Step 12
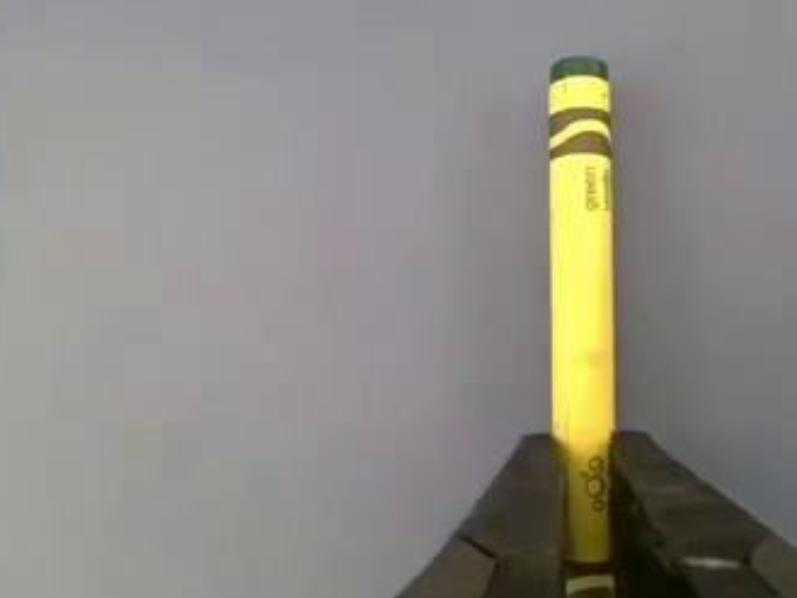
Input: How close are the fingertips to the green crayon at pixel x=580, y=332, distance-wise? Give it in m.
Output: 0.022 m
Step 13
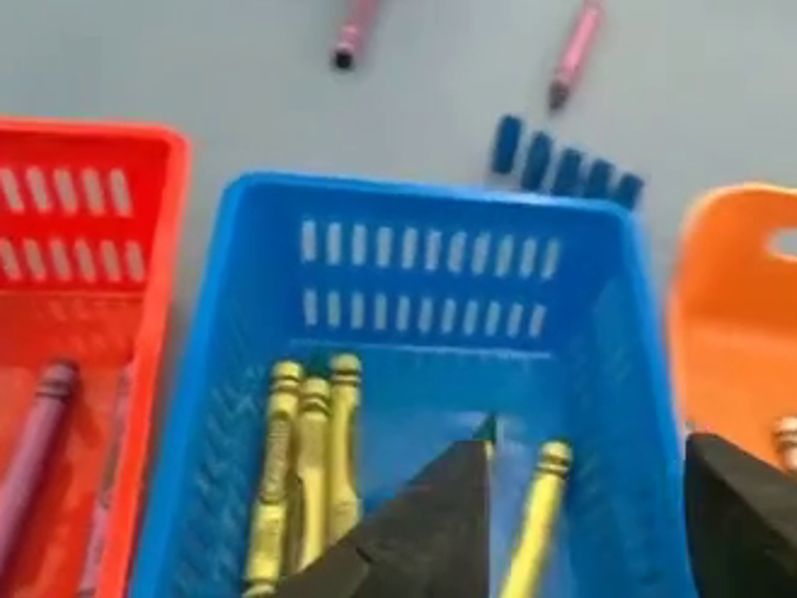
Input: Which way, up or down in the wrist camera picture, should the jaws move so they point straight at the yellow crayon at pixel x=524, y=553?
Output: down
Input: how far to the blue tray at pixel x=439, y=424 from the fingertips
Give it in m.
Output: 0.133 m
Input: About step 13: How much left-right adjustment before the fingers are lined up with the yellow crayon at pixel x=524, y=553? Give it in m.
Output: left by 0.007 m
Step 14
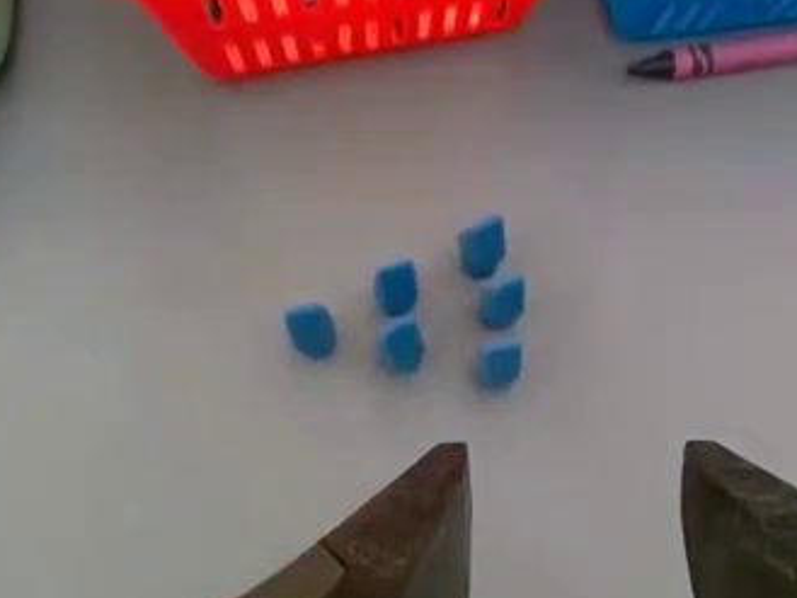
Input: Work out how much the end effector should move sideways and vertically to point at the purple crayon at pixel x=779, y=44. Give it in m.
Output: right by 0.065 m, then up by 0.060 m
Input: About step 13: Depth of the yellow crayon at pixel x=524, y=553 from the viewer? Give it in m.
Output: 0.212 m
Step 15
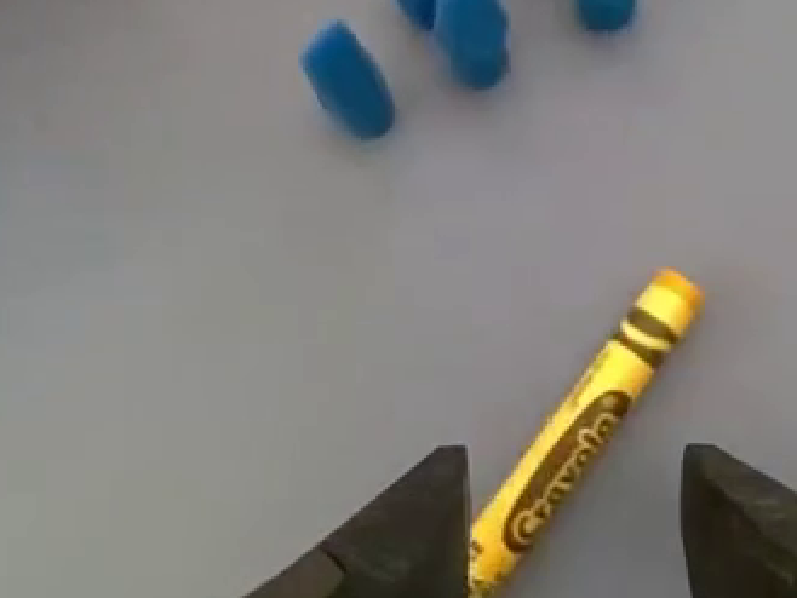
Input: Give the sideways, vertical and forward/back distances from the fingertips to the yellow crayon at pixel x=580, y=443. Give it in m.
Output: left by 0.000 m, then up by 0.001 m, then forward by 0.011 m
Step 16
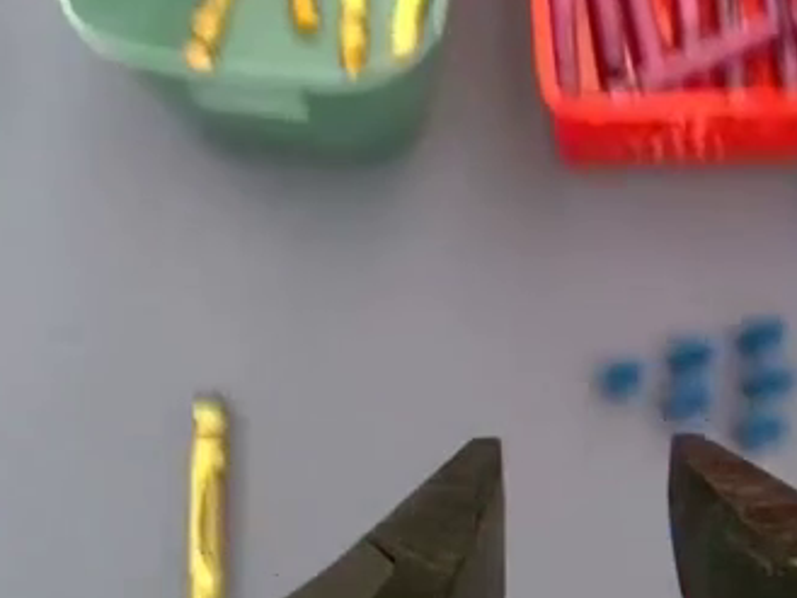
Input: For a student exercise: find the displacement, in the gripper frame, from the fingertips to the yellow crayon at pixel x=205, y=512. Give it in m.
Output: left by 0.099 m, then down by 0.066 m, then forward by 0.100 m
